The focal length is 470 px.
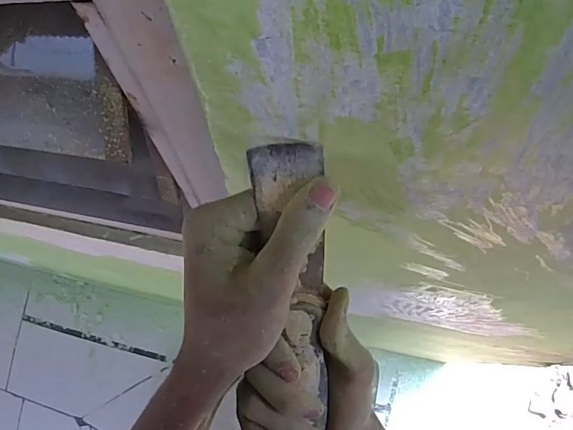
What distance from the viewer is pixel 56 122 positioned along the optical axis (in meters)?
0.30

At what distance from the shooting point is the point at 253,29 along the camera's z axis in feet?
0.49

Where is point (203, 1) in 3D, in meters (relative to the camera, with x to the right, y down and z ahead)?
(-0.024, -0.068, 0.137)

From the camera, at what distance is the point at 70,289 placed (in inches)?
78.19

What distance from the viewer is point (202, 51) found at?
6.55 inches

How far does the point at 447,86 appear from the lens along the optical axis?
15.8cm

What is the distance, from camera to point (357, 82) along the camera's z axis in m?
0.17

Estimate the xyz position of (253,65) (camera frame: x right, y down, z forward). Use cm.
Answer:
(-1.1, -5.6, 17.1)

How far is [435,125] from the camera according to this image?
0.600 ft

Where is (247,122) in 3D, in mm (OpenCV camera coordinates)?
(-18, -43, 218)

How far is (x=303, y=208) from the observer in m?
0.23

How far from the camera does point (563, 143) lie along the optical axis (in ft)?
0.55
